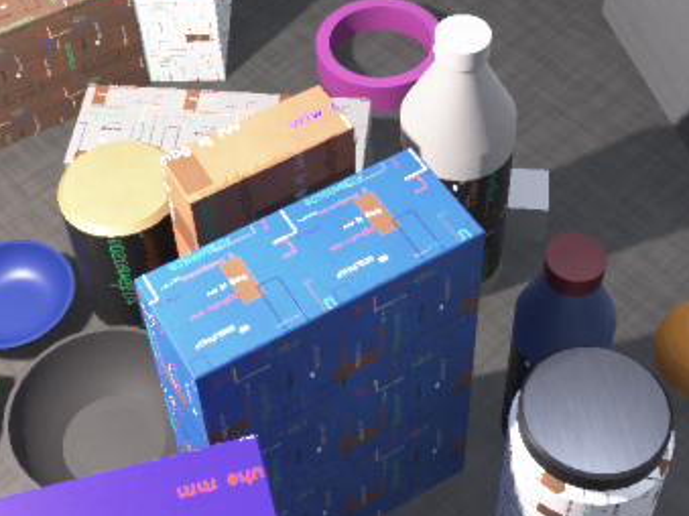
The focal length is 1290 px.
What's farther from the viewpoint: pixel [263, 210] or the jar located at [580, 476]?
Pixel [263, 210].

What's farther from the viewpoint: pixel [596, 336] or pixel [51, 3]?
Pixel [51, 3].

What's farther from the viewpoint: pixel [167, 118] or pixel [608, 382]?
Pixel [167, 118].

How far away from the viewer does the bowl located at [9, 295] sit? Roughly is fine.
0.84 m.

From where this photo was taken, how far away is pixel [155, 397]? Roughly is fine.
0.78 m.

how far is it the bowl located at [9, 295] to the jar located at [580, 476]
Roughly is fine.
0.41 m.

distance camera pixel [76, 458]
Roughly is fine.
0.77 m.

